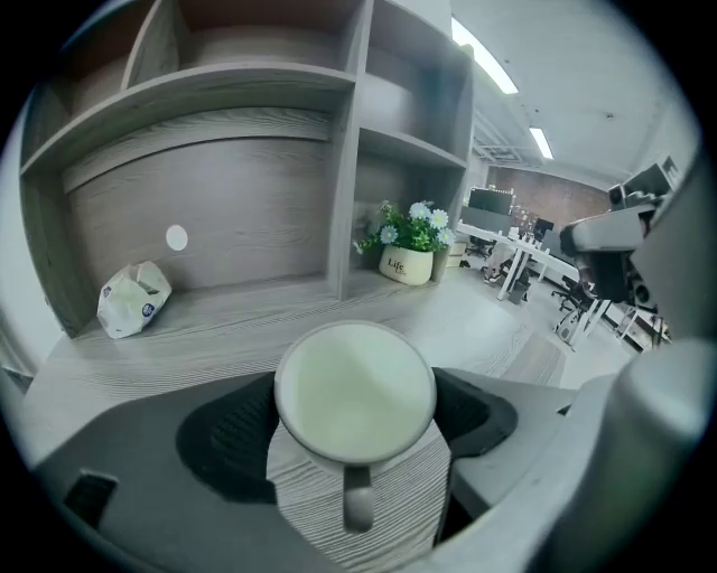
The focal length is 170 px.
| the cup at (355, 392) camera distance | 9 centimetres |
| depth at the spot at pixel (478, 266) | 316 centimetres |
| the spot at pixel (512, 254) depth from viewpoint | 223 centimetres |
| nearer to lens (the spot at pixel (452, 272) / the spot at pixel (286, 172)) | the spot at pixel (286, 172) |
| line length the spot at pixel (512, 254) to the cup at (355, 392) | 341 centimetres |
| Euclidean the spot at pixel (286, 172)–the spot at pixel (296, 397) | 35 centimetres |
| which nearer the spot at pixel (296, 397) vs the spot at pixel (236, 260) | the spot at pixel (296, 397) |
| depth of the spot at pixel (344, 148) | 19 centimetres |
